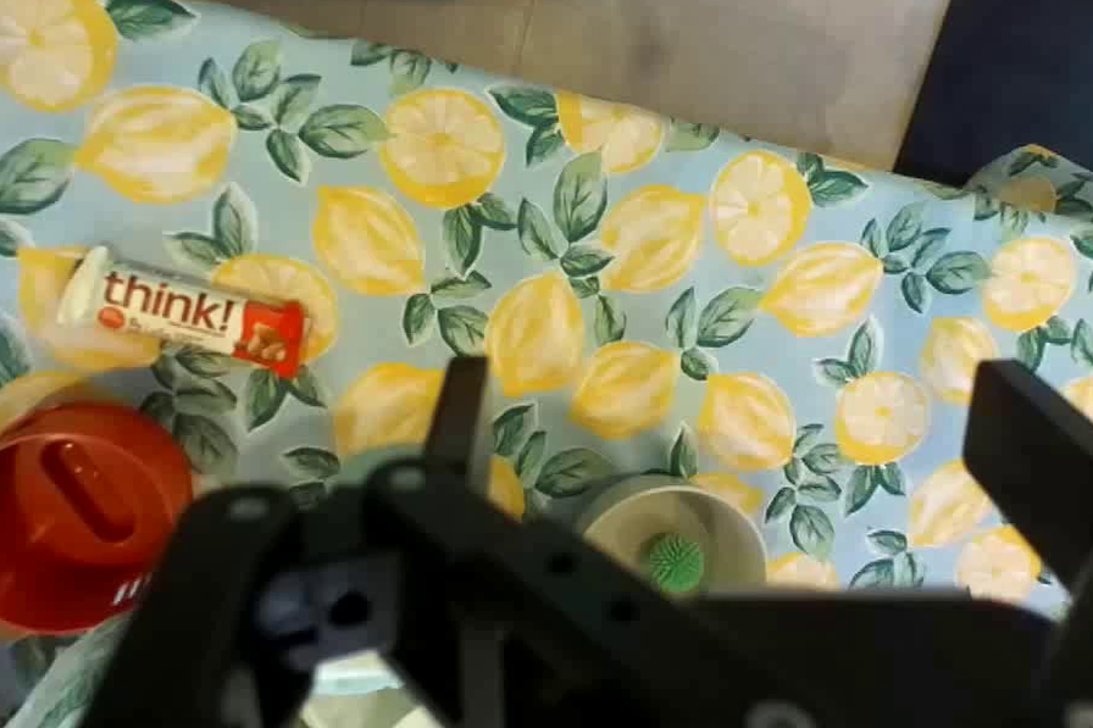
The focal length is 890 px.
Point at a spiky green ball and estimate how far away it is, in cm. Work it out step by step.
Pixel: (673, 555)
Edge pixels: (642, 563), (704, 563)
Apparent span = 704 - 642 = 62 px
Actual span ≈ 4.4 cm
Depth = focal length × actual span / apparent span = 890 × 4.4 / 62 = 63.2 cm
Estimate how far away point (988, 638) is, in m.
0.09
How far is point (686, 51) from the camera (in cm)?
140.6
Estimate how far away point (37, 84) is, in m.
0.51
